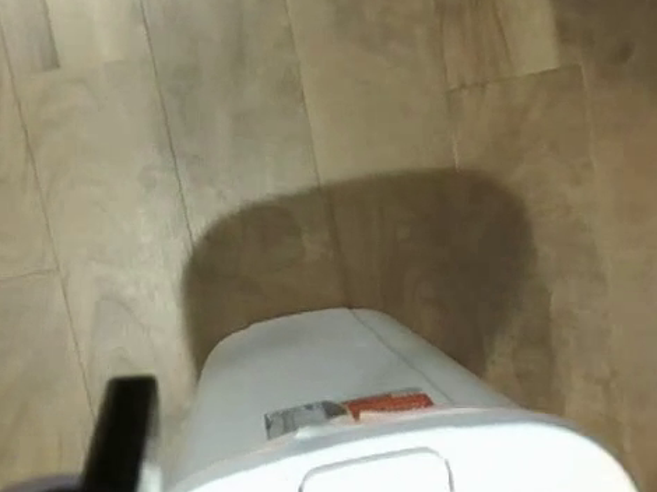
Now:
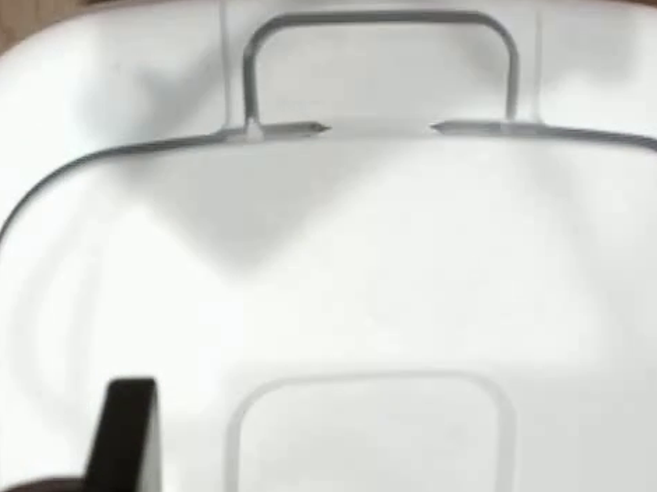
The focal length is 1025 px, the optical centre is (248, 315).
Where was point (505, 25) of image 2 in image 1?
[440, 449]
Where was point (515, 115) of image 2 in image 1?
out of view
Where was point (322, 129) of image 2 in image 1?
out of view
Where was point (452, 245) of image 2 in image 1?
out of view
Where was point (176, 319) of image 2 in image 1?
out of view
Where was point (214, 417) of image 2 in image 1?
out of view
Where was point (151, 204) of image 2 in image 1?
out of view
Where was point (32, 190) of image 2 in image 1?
out of view
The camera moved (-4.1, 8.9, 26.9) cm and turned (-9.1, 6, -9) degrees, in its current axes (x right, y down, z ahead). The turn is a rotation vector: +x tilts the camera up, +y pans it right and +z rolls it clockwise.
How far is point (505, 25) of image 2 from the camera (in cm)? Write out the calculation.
Match in image 1: (440, 449)
Lens distortion: small
With the camera's turn undone = (440, 449) rotated by (9.1, -6, 9) degrees = (319, 305)
Parallax in y = 305 - 25 = 280 px
Pixels from centre = 305 - 315 = -10 px
Depth = (focal length * move down - pixels from centre * move ahead) / parallax = (1025 * 8.9 - (-10) * 26.9) / 280 = (9122.5 - (-269)) / 280 = 9391.5 / 280 = 33.5 cm
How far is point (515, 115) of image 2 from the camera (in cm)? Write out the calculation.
Match in image 1: out of view, so can't triangulate
Depth by eye ≈ 33.6 cm
